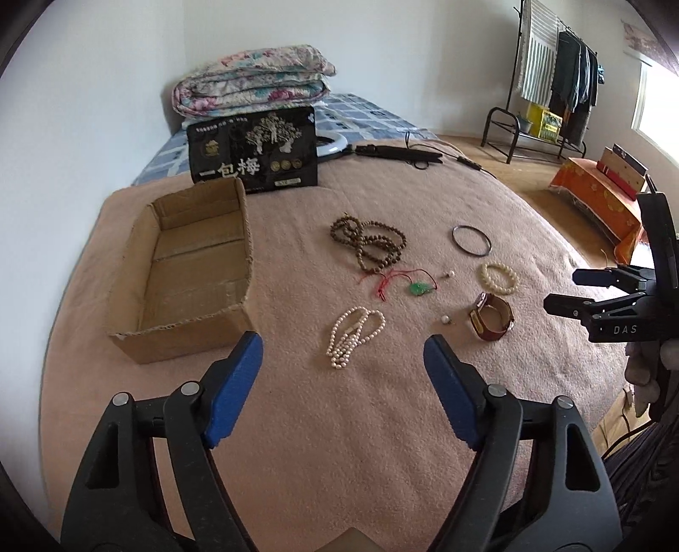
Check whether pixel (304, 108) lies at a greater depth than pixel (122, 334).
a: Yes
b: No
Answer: a
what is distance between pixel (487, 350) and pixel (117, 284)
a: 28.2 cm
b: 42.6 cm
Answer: b
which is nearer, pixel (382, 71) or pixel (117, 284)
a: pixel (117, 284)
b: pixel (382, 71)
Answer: a
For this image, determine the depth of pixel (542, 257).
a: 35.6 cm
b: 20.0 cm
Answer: a
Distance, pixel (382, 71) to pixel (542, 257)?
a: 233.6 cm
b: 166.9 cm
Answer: b
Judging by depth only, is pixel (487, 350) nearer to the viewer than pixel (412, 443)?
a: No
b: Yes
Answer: a
